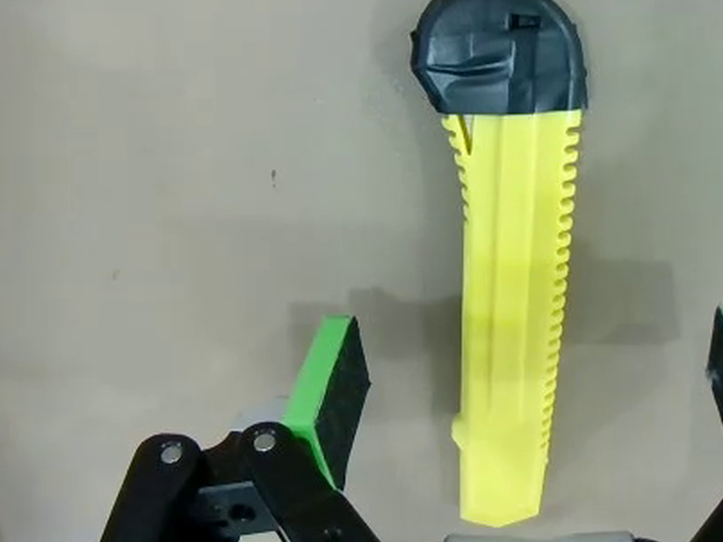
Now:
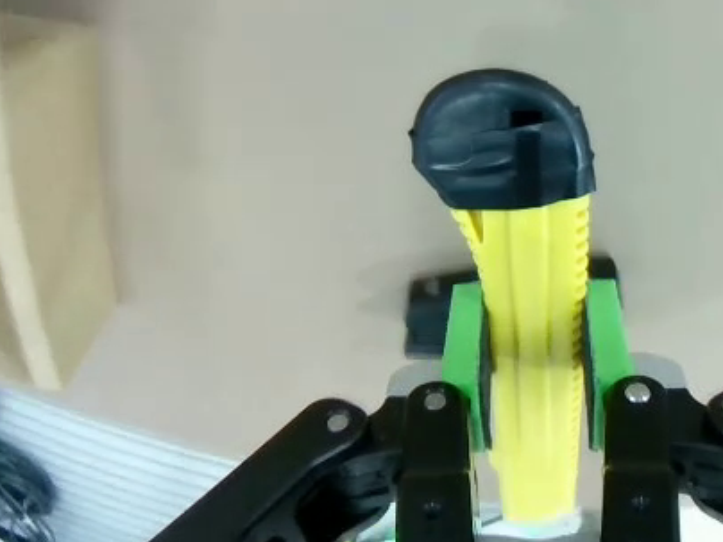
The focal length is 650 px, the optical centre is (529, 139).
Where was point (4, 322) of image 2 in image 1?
out of view
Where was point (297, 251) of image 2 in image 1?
out of view
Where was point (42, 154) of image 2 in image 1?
out of view
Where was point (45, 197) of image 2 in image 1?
out of view
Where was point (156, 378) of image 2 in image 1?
out of view
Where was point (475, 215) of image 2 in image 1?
moved
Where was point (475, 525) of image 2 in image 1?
on the gripper
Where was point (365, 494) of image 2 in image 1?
on the gripper
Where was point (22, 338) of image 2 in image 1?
out of view
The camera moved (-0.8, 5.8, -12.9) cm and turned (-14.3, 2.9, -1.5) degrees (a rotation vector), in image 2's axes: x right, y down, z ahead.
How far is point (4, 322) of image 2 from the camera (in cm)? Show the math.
In image 1: out of view, so can't triangulate
Depth ≈ 28.9 cm
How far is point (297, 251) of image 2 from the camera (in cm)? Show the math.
In image 1: out of view, so can't triangulate
Depth ≈ 33.4 cm
